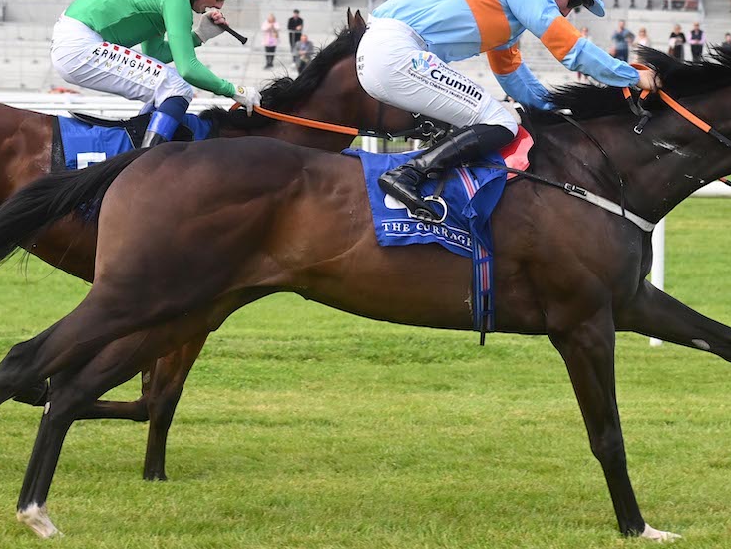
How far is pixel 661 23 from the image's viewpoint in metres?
29.2

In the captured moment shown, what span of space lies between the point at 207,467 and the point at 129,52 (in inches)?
75.7

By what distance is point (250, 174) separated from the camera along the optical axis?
496 cm

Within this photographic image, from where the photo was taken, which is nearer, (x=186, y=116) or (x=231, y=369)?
(x=186, y=116)

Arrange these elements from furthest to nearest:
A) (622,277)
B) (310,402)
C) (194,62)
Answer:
(310,402), (194,62), (622,277)

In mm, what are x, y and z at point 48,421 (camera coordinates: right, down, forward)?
(-1089, 505, 4940)

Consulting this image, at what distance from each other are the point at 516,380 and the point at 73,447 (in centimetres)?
272

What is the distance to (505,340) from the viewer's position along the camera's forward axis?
9.29 m

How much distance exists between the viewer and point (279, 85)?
255 inches

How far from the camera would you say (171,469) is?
6067 millimetres

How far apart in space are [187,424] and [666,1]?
2452 centimetres

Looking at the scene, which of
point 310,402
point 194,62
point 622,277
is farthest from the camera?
point 310,402

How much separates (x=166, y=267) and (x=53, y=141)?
1.67m

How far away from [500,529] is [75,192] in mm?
1903

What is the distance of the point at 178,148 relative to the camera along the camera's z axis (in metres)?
5.06

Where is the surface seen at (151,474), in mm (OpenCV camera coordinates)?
(-875, 816, 5873)

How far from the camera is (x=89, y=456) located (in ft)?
20.6

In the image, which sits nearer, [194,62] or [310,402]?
[194,62]

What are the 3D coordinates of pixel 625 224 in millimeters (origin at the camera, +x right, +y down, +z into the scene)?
(939, -182, 5156)

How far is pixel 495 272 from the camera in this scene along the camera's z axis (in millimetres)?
5074

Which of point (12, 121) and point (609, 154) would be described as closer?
point (609, 154)

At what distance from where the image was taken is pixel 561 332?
198 inches

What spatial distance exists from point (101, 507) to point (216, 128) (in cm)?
182
